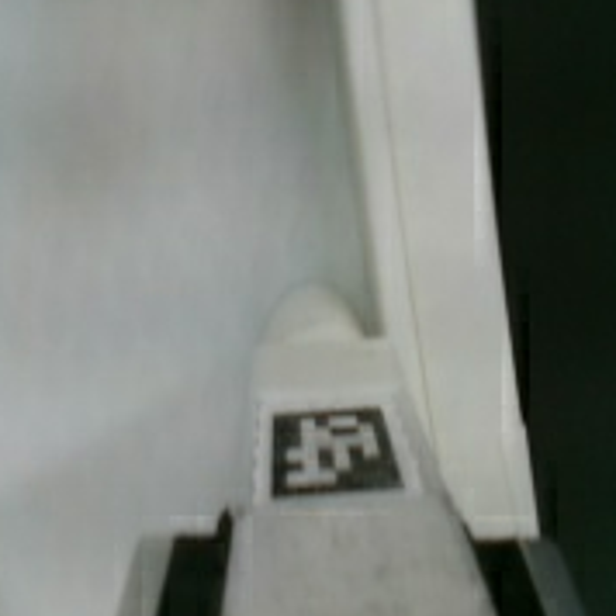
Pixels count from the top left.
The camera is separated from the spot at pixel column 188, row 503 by 0.16 meters.
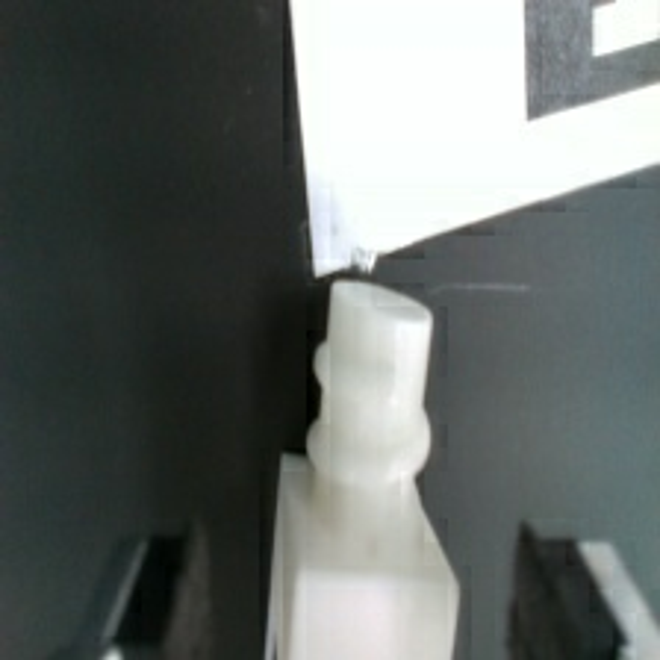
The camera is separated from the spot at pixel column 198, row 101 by 0.10 meters.
